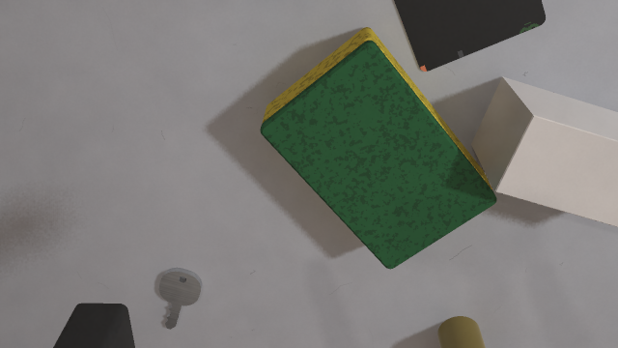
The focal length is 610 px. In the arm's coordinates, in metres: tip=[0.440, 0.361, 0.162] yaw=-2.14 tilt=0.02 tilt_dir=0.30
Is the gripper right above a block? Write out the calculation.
Block: pixel (550, 151)
Where the gripper would land: (354, 85)
Error right in the picture ≈ 0.073 m
Error up in the picture ≈ -0.019 m
Picture right, in the arm's axes = (cos(yaw), sin(yaw)) = (cos(-2.14), sin(-2.14)) = (-0.539, -0.842)
Picture up, in the arm's axes = (-sin(yaw), cos(yaw)) = (0.842, -0.539)
Move = error right × picture right + error up × picture up = 0.073 × (-0.539, -0.842) + (-0.019) × (0.842, -0.539) = (-0.055, -0.051) m
Goal = tip + move = (0.440, 0.361) + (-0.055, -0.051) = (0.385, 0.310) m
Distance to move = √((-0.055)² + (-0.051)²) = 0.075 m
Lined up (within 0.02 m)? 0.075 ≥ 0.02, so no
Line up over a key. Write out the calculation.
Key: pixel (179, 291)
Where the gripper would land: (354, 85)
Error right in the picture ≈ -0.087 m
Error up in the picture ≈ -0.118 m
Picture right, in the arm's axes = (cos(yaw), sin(yaw)) = (cos(-2.14), sin(-2.14)) = (-0.539, -0.842)
Picture up, in the arm's axes = (-sin(yaw), cos(yaw)) = (0.842, -0.539)
Move = error right × picture right + error up × picture up = -0.087 × (-0.539, -0.842) + (-0.118) × (0.842, -0.539) = (-0.052, 0.137) m
Goal = tip + move = (0.440, 0.361) + (-0.052, 0.137) = (0.388, 0.498) m
Distance to move = √((-0.052)² + 0.137²) = 0.147 m
Already lined up (within 0.02 m)? 0.147 ≥ 0.02, so no
